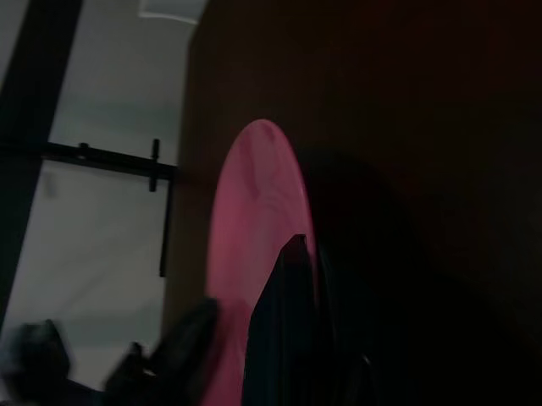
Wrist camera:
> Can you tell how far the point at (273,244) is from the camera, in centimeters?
roughly 19.0 centimeters
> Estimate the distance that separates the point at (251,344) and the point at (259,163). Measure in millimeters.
roughly 131 millimeters
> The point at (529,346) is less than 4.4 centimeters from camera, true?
no
